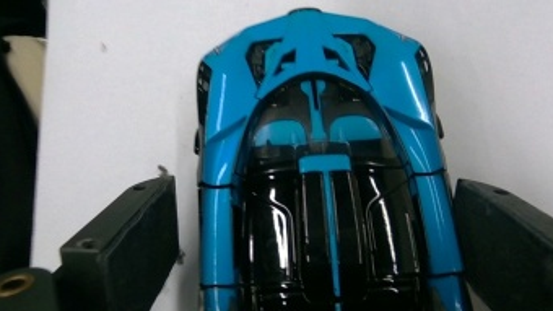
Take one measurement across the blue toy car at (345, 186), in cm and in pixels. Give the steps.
True span ≈ 6.2 cm
Edges: (198, 189), (447, 184)
Span in the image = √((447 − 198)² + (189 − 184)²) = 249 px
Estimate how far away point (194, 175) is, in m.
0.12
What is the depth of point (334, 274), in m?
0.06
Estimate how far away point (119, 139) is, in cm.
12.3
